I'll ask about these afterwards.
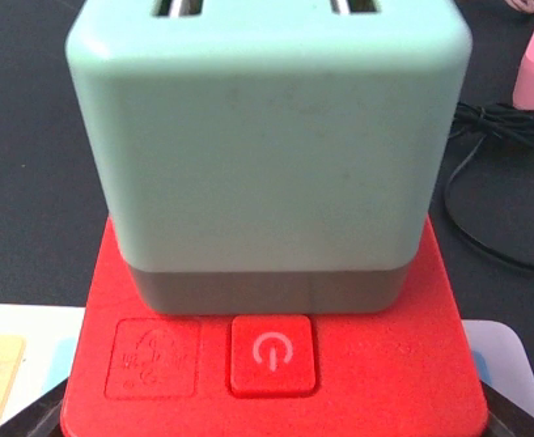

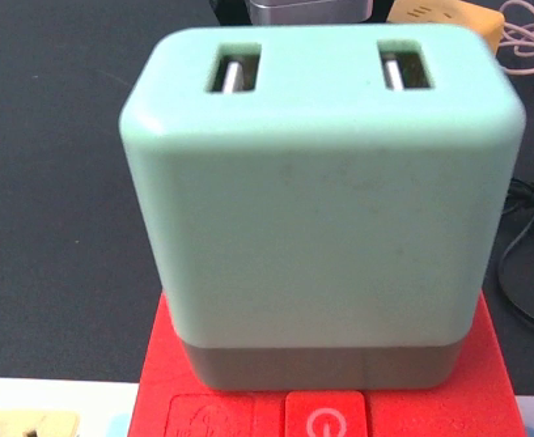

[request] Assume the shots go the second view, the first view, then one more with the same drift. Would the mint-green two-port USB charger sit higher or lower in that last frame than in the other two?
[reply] Higher
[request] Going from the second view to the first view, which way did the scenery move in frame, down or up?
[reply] Up
